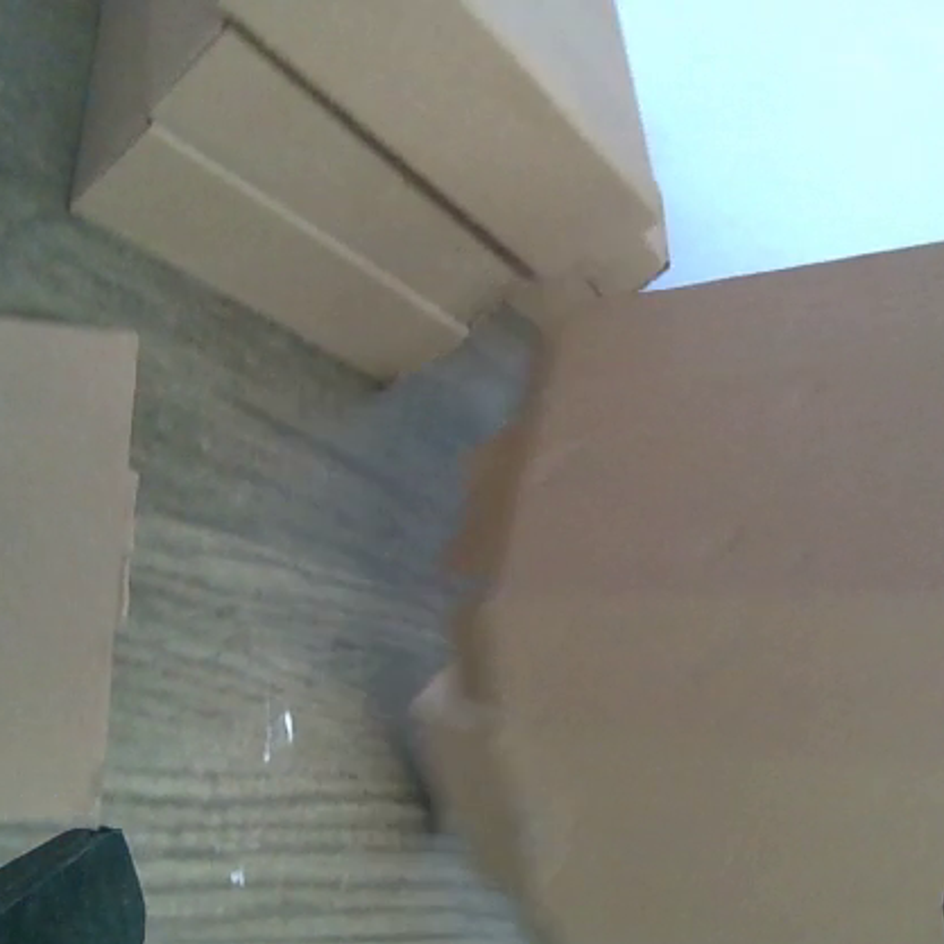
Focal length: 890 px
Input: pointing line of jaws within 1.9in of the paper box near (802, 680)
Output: no
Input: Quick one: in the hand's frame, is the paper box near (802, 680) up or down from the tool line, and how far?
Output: Move the gripper 7.8cm down.
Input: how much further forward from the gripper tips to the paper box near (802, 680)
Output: Looks like 15.7cm.
